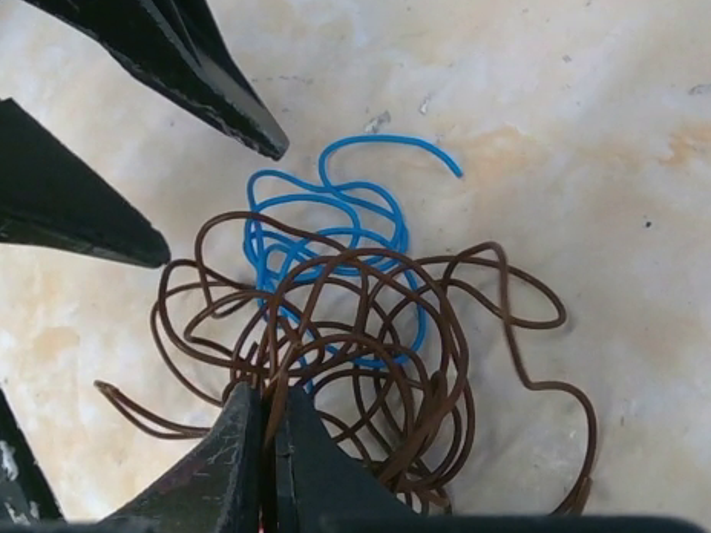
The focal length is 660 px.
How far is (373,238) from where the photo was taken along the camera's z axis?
0.639 feet

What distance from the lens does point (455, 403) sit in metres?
0.166

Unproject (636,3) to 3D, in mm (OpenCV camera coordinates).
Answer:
(74, -70, 187)

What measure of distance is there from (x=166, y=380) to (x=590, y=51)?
0.158 meters

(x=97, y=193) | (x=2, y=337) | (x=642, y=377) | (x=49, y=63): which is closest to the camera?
(x=642, y=377)

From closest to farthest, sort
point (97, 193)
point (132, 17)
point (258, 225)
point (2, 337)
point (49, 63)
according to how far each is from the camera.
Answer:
point (132, 17) → point (97, 193) → point (258, 225) → point (2, 337) → point (49, 63)

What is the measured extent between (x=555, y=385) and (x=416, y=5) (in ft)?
0.414

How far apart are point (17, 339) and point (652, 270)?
0.715ft

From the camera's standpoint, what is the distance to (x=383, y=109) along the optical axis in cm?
20.9

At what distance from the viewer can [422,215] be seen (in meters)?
0.192

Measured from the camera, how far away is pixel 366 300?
18.0cm

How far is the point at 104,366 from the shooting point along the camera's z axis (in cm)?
22.2

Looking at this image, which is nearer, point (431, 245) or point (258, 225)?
point (431, 245)

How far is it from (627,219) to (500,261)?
32 millimetres

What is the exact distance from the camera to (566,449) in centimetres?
15.9

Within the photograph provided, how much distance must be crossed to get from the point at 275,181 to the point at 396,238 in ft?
0.163

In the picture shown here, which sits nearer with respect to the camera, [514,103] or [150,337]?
[514,103]

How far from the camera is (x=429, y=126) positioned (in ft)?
0.658

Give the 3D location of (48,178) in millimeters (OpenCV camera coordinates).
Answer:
(-81, -23, 169)

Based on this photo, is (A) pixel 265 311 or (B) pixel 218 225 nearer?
(A) pixel 265 311

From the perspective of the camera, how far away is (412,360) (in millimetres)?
172

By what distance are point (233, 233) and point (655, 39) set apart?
13.2cm

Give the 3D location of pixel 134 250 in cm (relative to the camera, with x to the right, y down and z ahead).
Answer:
(-6.2, -0.4, 18.2)
